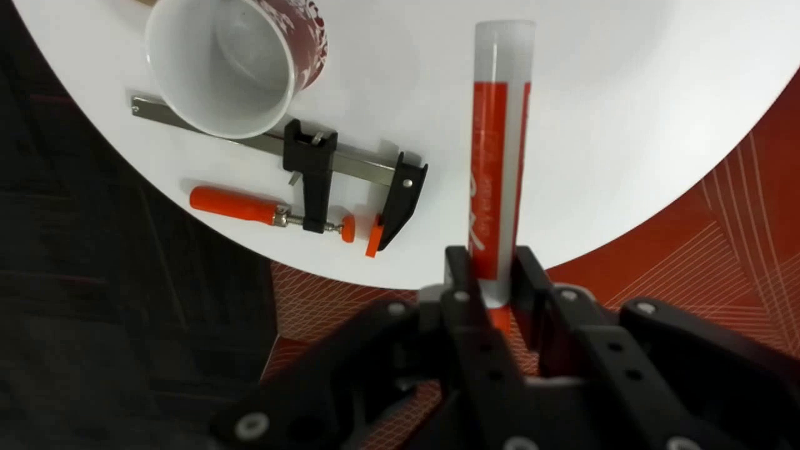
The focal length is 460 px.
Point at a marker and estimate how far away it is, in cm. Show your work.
Pixel: (494, 169)
Opposite edges: (470, 161), (523, 164)
Apparent size = √((523 - 470)² + (164 - 161)²) = 53 px
Actual size ≈ 1.6 cm
Depth = focal length × actual size / apparent size = 460 × 1.6 / 53 = 13.9 cm
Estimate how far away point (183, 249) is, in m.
1.654
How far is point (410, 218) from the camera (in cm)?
41.2
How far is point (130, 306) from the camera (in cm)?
186.1
